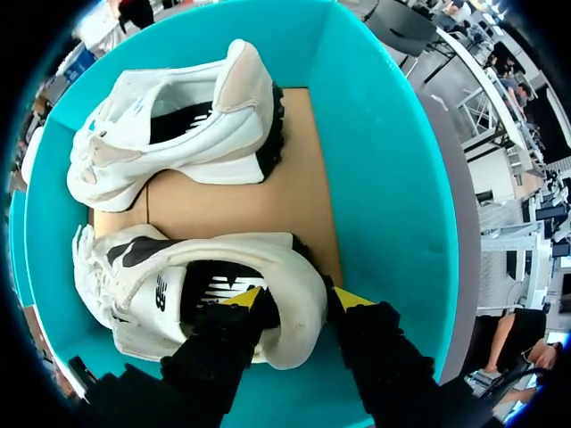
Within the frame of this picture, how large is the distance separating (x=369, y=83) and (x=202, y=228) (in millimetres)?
188

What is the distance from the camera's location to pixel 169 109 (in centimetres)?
12.9

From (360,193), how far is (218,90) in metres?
0.116

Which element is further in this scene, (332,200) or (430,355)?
(332,200)

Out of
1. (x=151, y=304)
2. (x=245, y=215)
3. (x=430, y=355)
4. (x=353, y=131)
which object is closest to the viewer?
(x=430, y=355)

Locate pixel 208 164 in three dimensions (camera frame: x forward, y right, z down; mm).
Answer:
(147, -79, -48)

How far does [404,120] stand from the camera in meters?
0.072

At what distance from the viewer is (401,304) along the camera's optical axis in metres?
0.093

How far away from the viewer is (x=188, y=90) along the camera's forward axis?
11.8 cm

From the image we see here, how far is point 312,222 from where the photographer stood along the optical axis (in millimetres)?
188

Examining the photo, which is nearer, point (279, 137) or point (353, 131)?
point (353, 131)

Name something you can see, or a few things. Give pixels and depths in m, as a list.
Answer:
- brown cardboard floor [268,191]: 0.185 m
- shoe [179,295]: 0.087 m

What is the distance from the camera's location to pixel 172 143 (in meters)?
0.091

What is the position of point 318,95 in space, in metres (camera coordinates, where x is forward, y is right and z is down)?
(0.172, 0.023, -0.134)

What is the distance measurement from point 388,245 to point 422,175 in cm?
5.1

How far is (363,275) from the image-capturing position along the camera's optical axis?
0.142 metres

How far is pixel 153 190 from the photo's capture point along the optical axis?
0.550ft

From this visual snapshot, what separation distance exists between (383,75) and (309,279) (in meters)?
0.117
